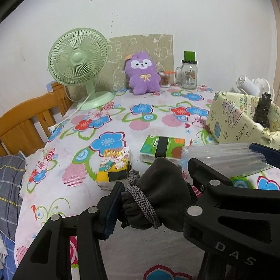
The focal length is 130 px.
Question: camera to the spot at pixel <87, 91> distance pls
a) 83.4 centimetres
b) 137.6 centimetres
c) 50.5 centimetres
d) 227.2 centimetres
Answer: c)

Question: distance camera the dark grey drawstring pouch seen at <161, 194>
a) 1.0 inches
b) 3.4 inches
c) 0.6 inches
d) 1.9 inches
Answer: b)

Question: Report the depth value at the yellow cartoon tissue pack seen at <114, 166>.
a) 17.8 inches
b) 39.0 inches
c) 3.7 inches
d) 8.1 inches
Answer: d)

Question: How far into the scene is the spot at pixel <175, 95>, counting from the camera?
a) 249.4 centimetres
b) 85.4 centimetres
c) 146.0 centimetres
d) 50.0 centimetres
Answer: d)

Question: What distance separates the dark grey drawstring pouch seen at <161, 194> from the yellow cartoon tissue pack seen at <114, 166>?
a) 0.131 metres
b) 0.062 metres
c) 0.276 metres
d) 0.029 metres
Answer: a)

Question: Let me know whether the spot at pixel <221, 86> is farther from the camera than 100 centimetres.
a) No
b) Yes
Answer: a)

